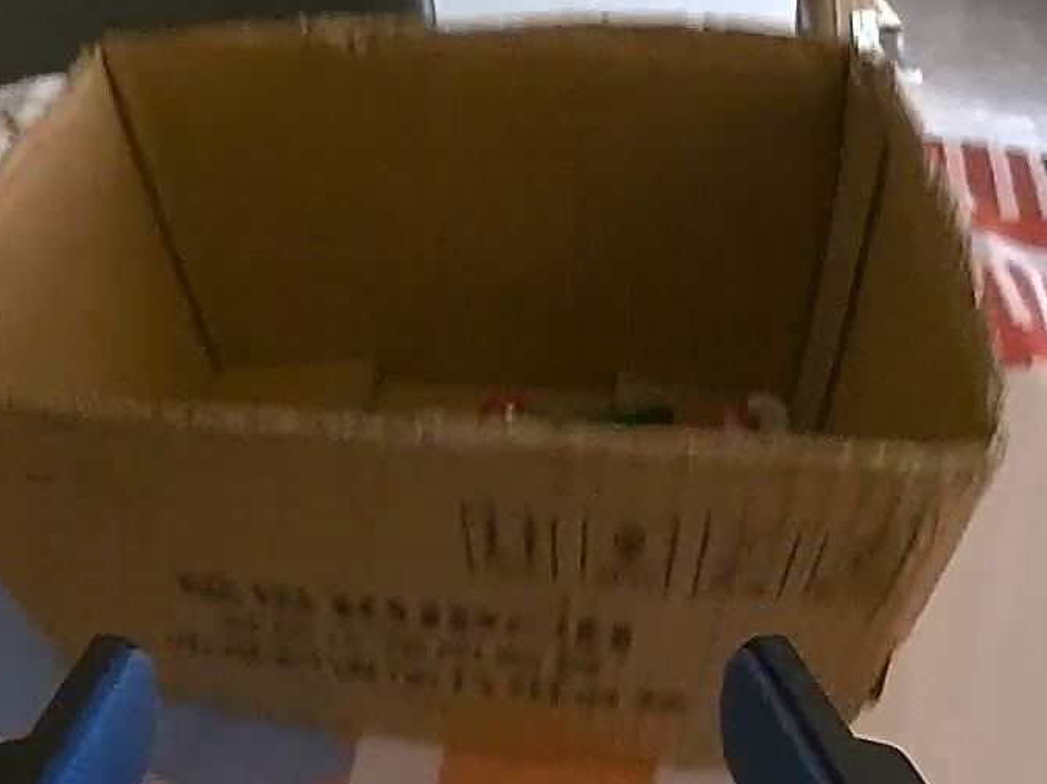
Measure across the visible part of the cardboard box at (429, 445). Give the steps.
Physical size ≈ 19.4 cm
Opposite edges: (410, 734), (457, 31)
Size in the image = √((457 - 410)² + (734 - 31)²) = 705 px
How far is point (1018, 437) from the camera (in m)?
0.317
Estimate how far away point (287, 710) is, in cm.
26.4
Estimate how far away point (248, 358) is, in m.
0.367
